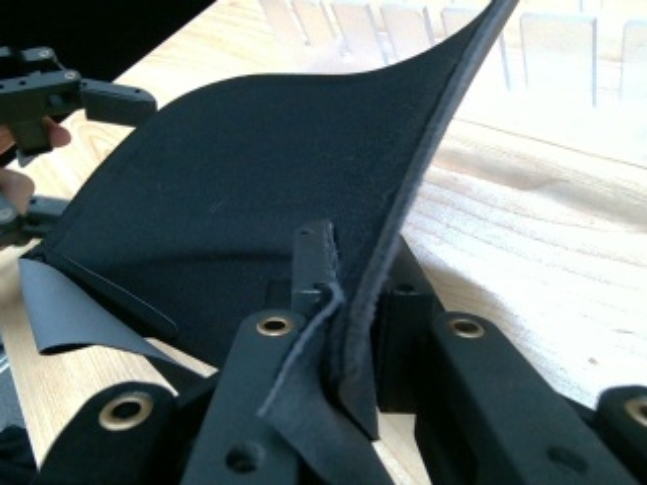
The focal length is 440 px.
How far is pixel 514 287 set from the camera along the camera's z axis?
0.610 ft

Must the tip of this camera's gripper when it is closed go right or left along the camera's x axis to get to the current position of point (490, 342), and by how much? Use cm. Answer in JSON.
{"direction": "right", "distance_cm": 2.2}

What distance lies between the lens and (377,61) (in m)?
0.276

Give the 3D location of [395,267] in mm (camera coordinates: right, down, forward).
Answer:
(14, 5, 88)

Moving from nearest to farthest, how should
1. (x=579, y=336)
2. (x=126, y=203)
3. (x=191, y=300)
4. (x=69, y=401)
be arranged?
(x=579, y=336) → (x=191, y=300) → (x=126, y=203) → (x=69, y=401)

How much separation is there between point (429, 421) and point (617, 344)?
121 mm

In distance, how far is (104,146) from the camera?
1.314ft

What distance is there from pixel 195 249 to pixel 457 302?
116 millimetres

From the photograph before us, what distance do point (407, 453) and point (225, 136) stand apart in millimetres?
155

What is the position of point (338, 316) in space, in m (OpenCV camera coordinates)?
(0.003, 0.013, 0.079)

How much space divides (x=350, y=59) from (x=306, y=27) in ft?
0.133

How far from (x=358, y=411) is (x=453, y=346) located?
19 millimetres

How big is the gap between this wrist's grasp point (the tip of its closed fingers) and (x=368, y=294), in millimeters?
31

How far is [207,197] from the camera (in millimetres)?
199

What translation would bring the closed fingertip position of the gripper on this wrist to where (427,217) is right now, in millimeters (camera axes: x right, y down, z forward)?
(47, -19, 111)

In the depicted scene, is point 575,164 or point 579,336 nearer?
point 579,336

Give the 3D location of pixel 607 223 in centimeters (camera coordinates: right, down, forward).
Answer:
(12.0, -0.8, 18.9)

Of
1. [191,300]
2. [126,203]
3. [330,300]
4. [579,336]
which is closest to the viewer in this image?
[330,300]

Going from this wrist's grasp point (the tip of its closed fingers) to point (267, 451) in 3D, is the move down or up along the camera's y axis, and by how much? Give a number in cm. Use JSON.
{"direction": "down", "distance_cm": 1.8}

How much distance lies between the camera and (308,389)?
6.4 cm

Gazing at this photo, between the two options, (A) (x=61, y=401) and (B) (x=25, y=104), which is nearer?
(B) (x=25, y=104)

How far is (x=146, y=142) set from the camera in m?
0.213

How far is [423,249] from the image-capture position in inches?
8.38

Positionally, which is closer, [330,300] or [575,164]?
[330,300]

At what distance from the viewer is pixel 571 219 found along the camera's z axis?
0.195m

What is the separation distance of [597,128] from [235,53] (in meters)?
0.328

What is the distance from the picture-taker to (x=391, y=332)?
0.258ft
